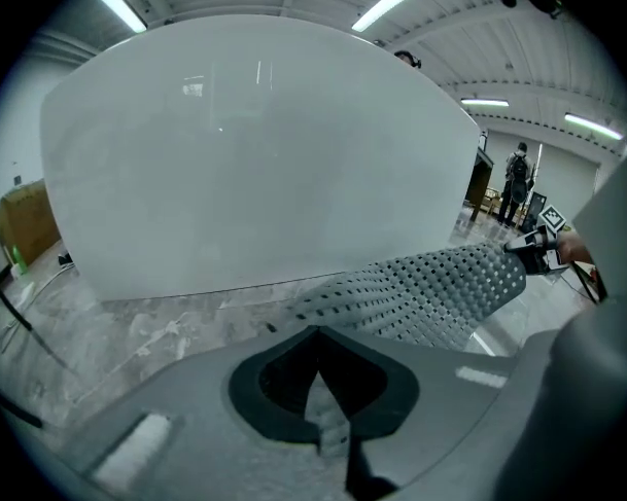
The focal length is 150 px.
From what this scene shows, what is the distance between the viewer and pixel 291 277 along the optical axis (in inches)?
16.08

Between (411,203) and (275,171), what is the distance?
386 mm

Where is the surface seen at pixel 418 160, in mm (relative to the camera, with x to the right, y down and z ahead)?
(277, -239, 333)

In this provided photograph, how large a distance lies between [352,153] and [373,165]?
5.9 centimetres

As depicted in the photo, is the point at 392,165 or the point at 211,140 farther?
the point at 392,165

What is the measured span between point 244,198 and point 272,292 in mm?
225

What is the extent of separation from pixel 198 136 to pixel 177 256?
24.7 centimetres

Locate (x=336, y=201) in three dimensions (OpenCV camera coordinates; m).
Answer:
(0.050, -0.109, 0.330)

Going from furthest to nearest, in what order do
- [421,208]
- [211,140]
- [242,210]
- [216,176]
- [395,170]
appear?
1. [421,208]
2. [395,170]
3. [242,210]
4. [216,176]
5. [211,140]

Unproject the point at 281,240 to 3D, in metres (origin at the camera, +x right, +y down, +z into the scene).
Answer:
(-0.071, -0.023, 0.342)

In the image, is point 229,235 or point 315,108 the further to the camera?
point 229,235

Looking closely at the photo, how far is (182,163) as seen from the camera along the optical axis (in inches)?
7.73

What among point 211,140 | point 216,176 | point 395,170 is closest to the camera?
point 211,140

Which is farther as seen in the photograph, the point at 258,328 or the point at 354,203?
the point at 354,203

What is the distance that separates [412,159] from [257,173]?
1.220 feet

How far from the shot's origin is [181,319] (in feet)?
0.87

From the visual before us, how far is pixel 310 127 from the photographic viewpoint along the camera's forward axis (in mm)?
232

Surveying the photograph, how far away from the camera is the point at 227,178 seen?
23.9 centimetres

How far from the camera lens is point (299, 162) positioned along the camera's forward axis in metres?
0.26

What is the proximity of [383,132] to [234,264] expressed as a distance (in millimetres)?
445

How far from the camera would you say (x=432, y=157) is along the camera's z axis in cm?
34.0

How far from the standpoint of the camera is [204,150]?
0.656 ft

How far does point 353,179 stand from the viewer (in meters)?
0.31
